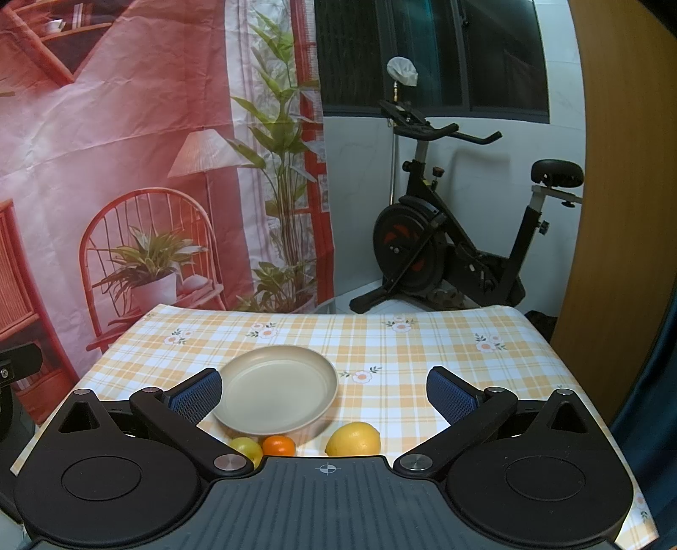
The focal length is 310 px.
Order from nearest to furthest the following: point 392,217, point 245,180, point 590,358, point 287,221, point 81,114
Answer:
point 81,114
point 590,358
point 245,180
point 287,221
point 392,217

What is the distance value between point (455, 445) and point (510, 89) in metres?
1.72

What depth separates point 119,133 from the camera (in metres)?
0.59

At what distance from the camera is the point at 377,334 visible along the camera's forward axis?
601 mm

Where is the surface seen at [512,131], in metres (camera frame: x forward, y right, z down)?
(1.095, 0.848, -0.740)

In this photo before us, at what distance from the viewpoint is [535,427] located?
0.199 feet

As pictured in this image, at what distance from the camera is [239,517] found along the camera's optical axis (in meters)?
0.04

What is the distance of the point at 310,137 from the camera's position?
1041mm

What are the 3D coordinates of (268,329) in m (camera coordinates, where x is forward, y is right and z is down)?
(0.648, -0.115, 0.070)

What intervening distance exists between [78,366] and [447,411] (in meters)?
0.91

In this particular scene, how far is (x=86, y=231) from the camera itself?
605mm

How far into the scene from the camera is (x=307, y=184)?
1.10 m

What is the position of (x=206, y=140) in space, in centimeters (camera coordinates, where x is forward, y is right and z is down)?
(77.5, -33.2, -43.9)

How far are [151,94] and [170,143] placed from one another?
0.16 m

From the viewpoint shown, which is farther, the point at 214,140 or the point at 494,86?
the point at 494,86

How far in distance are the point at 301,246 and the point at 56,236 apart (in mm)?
832

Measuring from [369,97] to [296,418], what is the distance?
1.88m

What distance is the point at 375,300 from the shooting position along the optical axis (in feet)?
5.55

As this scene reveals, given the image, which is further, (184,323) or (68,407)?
(184,323)

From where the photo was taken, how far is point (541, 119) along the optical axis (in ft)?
3.21

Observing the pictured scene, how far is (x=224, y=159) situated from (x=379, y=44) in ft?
4.89

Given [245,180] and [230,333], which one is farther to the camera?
[245,180]

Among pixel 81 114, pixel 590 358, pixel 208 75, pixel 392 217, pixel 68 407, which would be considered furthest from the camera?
pixel 392 217
